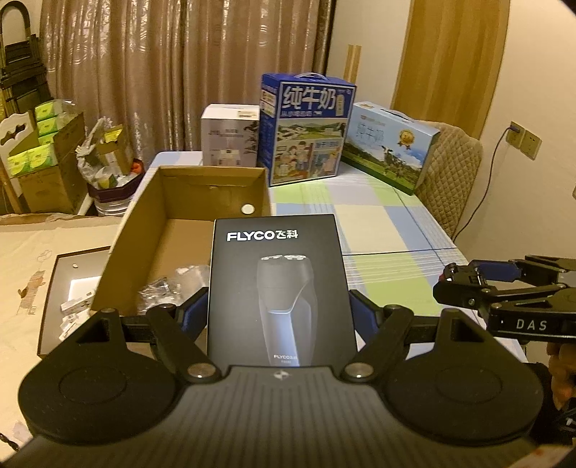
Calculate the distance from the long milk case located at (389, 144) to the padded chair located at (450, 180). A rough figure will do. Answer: 44cm.
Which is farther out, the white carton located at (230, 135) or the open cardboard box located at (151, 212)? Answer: The white carton.
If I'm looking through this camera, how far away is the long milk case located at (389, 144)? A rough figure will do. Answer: 72cm.
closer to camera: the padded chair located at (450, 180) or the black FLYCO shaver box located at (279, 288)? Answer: The black FLYCO shaver box.
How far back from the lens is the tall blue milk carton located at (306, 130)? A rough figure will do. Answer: 63cm.
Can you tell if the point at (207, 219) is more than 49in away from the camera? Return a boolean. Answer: False
